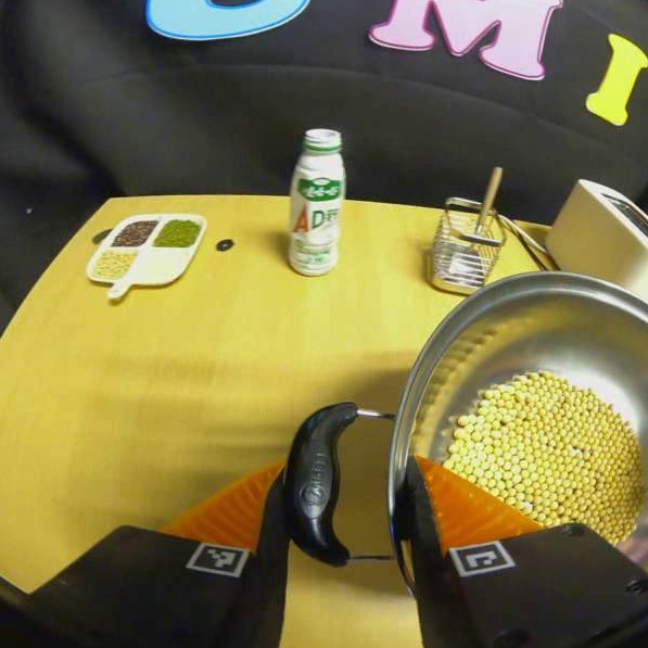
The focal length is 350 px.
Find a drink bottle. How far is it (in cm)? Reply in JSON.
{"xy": [316, 207], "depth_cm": 38.1}
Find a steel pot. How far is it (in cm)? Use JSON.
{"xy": [575, 341], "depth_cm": 22.7}
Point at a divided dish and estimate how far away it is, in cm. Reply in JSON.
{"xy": [145, 248], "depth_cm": 43.4}
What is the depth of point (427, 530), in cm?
8.1
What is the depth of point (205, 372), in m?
0.333
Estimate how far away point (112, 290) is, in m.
0.367
